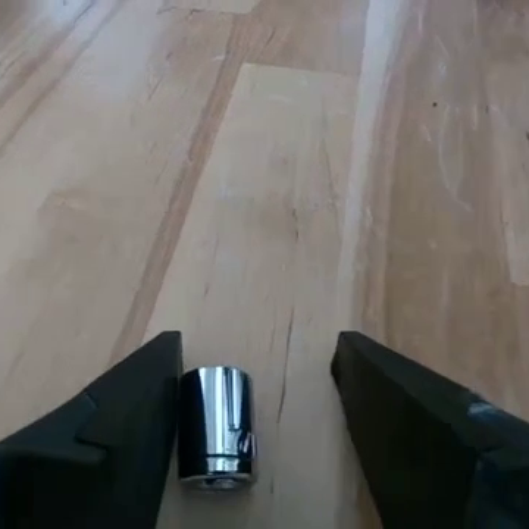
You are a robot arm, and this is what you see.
[INFO] the small shiny socket near (216, 426) est. width (millimetres): 11
[INFO] length estimate for the small shiny socket near (216, 426) (millimetres): 17
[INFO] the table near (11, 234) camera distance (millimetres): 94
